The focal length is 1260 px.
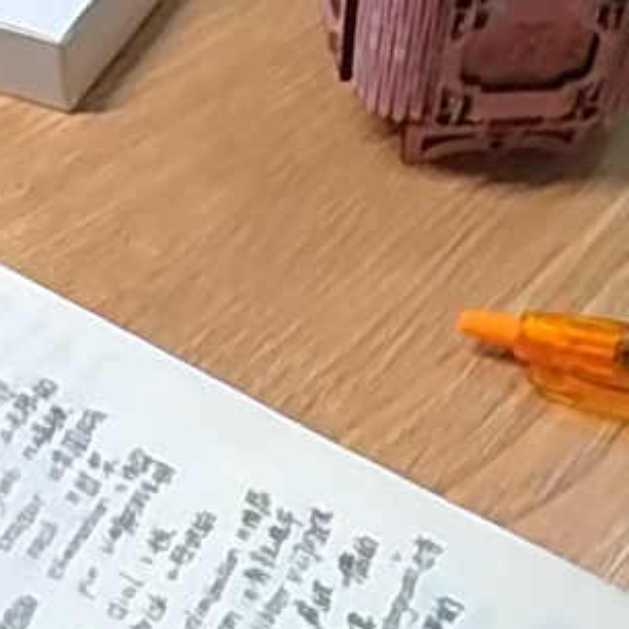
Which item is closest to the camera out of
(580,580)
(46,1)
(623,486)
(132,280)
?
(580,580)

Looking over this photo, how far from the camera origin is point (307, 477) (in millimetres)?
216

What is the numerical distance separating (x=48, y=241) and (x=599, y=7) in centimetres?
12.2

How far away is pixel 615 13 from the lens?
0.258m

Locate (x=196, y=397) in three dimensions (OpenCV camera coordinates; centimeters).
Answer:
(-2.1, 1.5, 22.6)

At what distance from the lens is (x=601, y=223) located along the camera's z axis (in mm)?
280

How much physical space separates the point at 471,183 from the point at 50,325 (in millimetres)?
104

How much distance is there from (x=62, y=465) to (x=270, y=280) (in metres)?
0.066

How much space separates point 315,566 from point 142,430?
0.040 meters

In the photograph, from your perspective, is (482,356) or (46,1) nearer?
(482,356)

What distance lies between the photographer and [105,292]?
10.21 inches

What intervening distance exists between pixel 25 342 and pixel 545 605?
0.342ft

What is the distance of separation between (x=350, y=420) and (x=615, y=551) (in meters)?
0.053

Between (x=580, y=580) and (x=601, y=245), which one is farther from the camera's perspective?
(x=601, y=245)

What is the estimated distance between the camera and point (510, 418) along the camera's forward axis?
0.792 ft

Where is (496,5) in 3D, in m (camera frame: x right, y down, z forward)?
(0.035, -0.060, 0.252)

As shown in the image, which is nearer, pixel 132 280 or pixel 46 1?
pixel 132 280

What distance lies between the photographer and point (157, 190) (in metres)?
0.280

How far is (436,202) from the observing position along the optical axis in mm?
281

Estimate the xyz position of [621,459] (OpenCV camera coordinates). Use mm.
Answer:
(57, 27, 238)

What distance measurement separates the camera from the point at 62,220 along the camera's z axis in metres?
0.271

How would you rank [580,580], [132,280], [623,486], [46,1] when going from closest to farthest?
1. [580,580]
2. [623,486]
3. [132,280]
4. [46,1]

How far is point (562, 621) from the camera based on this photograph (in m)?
0.200
